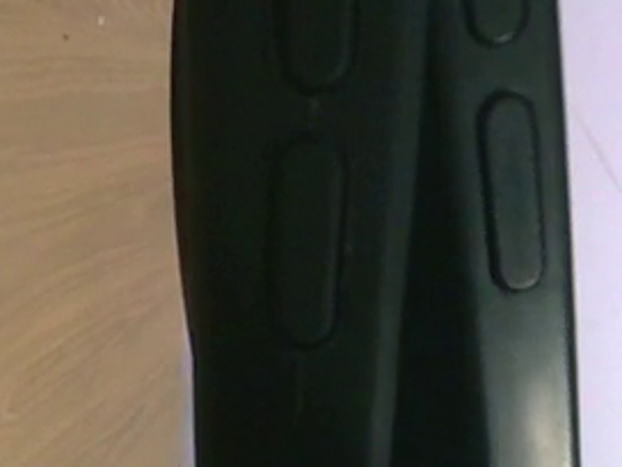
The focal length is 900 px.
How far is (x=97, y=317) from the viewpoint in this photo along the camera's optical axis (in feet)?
1.772

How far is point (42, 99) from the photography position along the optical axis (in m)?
0.446

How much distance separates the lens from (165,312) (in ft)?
2.175

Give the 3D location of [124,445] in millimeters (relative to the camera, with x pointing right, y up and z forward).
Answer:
(-127, -144, 609)

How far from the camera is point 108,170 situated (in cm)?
53.8

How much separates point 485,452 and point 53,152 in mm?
433

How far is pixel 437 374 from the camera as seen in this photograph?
62 millimetres

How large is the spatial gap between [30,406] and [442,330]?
0.443 metres

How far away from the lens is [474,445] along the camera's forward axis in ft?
0.205

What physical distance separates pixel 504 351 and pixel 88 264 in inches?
19.00

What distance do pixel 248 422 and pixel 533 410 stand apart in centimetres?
2.0

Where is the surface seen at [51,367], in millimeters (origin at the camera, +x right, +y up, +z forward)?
(-142, -73, 487)

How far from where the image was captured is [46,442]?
1.605ft

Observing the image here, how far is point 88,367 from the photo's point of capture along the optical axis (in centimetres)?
53.6

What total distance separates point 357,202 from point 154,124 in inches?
22.41

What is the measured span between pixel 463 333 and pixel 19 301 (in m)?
0.416

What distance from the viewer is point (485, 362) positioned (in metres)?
0.061

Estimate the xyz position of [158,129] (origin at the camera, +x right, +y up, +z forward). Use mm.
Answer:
(-105, 72, 616)
